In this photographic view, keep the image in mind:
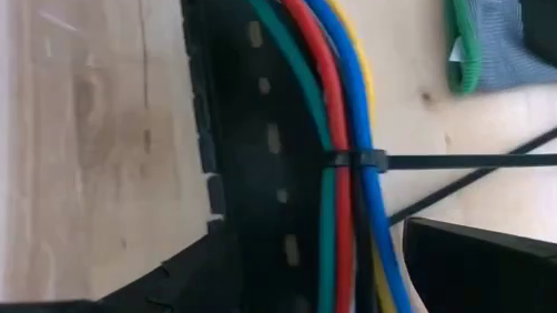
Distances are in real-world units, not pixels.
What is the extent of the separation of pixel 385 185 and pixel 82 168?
144mm

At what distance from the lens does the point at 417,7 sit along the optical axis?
0.197 meters

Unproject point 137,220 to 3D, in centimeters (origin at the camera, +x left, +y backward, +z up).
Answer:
(6.4, -16.3, -2.9)

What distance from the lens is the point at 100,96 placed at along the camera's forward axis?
0.173 metres

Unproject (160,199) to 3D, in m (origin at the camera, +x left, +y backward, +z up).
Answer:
(0.054, -0.166, -0.020)

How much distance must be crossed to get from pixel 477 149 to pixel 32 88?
22.1 cm

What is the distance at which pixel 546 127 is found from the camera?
0.190 m

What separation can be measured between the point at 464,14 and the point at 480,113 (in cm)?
5.1

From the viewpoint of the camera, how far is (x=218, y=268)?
79mm

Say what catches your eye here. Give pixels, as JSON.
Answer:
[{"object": "thin black zip tie", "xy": [358, 159]}]

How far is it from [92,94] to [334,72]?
0.410ft

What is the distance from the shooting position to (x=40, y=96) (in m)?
0.170

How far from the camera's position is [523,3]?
188 millimetres

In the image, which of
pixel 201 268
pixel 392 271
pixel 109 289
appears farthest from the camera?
pixel 109 289

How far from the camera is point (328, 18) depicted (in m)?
0.105

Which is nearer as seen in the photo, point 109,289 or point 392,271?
point 392,271

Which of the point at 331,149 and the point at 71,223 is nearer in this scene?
the point at 331,149

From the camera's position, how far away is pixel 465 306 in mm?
78
